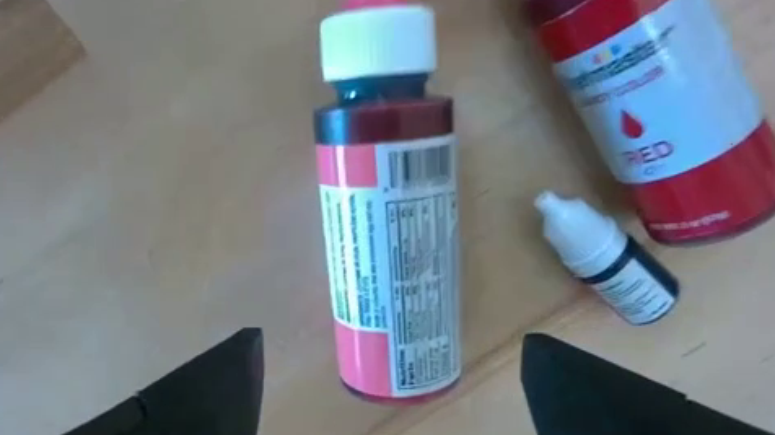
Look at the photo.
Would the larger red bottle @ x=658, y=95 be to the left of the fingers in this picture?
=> Nope
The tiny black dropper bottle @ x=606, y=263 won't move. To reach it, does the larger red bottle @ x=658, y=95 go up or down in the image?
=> Down
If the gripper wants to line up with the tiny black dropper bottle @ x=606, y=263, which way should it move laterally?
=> Right
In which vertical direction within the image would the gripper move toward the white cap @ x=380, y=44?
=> Up
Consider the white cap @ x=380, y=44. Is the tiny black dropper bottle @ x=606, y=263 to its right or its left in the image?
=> Right
